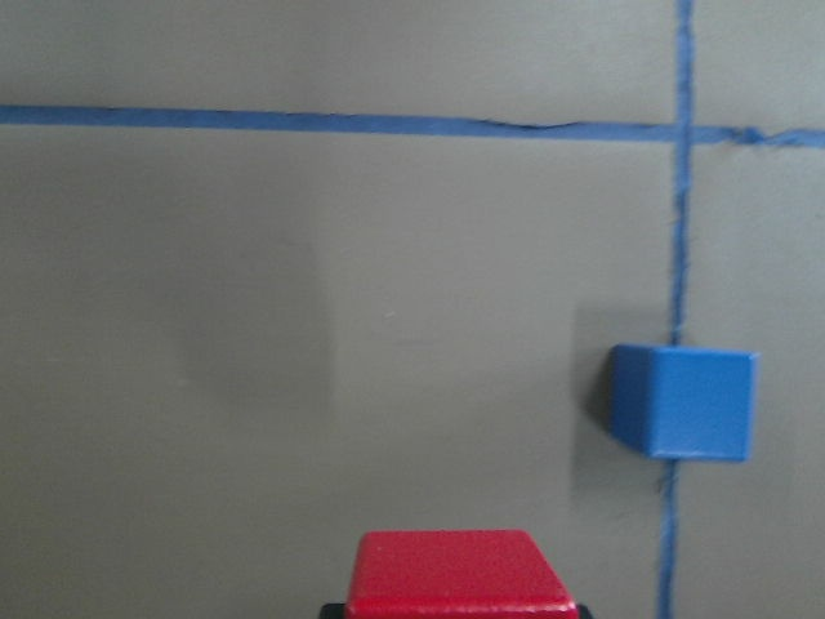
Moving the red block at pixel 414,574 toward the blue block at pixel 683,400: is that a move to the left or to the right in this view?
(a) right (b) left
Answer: a
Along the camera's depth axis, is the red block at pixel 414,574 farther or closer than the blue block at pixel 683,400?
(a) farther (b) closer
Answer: b
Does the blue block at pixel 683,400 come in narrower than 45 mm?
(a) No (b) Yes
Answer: a
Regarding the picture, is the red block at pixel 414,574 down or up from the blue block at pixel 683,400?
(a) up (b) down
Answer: b
